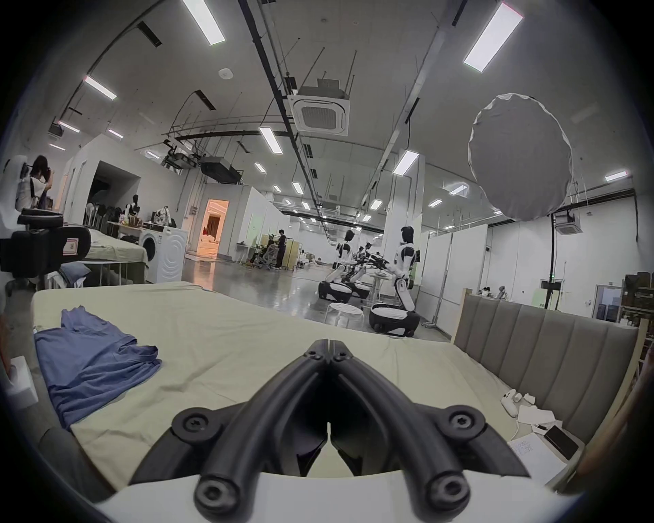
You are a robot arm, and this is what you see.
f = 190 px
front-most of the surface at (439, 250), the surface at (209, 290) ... surface at (209, 290)
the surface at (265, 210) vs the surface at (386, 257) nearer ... surface at (386, 257)
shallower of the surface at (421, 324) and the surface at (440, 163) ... surface at (421, 324)
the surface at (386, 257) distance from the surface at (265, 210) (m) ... 5.62
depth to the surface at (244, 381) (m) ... 0.43
